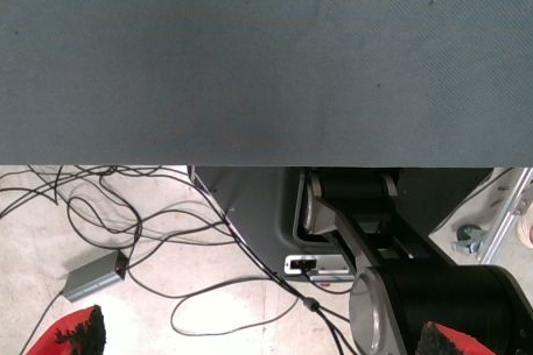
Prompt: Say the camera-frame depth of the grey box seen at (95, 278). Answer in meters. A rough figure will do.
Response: 1.39 m

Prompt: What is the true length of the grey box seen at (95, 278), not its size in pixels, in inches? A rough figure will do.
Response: 9 in

